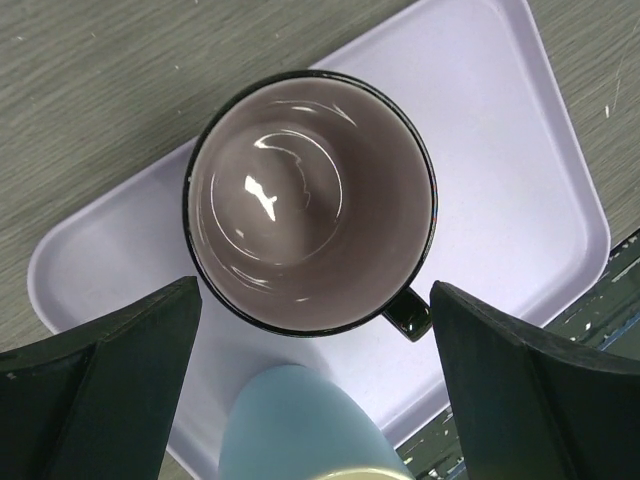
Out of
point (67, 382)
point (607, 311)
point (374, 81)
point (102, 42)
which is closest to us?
point (67, 382)

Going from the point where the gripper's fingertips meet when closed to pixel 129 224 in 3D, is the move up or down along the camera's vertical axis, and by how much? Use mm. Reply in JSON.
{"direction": "up", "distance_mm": 25}

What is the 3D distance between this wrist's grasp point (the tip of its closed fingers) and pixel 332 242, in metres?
0.06

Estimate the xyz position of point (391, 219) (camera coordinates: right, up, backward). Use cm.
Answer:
(3.0, 0.9, -16.5)

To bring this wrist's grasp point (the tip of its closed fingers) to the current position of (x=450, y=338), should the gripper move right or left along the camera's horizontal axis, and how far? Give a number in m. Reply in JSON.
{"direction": "right", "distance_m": 0.044}

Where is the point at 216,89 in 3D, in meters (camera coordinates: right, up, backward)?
(-0.053, 0.077, -0.198)

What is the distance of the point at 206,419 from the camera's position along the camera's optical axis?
0.727 feet

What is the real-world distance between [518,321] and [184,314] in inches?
4.00

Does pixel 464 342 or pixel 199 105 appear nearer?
pixel 464 342

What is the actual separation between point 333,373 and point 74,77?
0.21m

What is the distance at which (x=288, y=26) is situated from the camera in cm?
20.3

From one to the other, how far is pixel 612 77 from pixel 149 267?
0.32 m

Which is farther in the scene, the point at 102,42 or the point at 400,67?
the point at 400,67

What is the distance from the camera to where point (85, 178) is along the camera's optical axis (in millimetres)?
188

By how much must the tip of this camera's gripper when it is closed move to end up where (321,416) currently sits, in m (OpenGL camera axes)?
(0.003, -0.056, -0.013)

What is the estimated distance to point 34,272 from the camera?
0.587 ft

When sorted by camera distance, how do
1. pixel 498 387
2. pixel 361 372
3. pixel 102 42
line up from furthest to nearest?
1. pixel 361 372
2. pixel 102 42
3. pixel 498 387

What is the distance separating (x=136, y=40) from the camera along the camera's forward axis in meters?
0.18

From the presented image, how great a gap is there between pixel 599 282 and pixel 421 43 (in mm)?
223

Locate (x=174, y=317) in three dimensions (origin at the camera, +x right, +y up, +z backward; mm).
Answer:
(-46, -24, -122)

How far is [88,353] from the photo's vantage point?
3.07 inches

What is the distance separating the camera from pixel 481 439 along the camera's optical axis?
0.335 ft

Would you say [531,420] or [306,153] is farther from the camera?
[306,153]

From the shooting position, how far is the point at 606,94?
26.7 cm

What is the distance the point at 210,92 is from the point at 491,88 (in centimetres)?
16.6

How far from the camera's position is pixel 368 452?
5.60 inches
